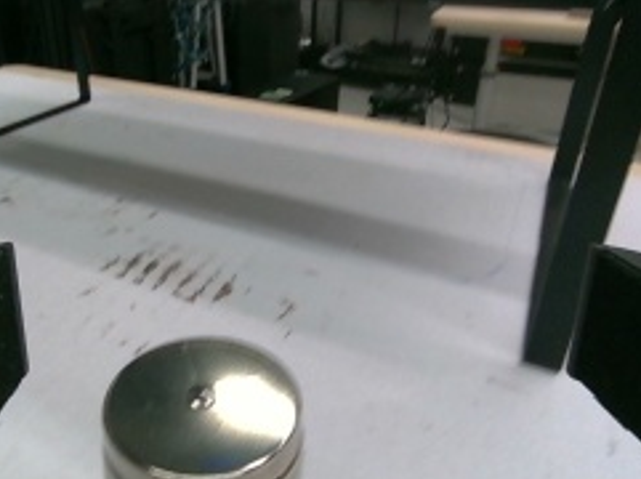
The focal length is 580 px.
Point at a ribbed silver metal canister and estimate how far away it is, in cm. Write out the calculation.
Location: (206, 437)
Opposite edges: (107, 444), (299, 444)
Apparent span = 299 − 107 = 192 px
True span ≈ 3.7 cm
Depth = focal length × true span / apparent span = 580 × 3.7 / 192 = 11.2 cm
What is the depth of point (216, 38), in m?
2.442
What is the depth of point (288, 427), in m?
0.112
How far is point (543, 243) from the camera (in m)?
0.325
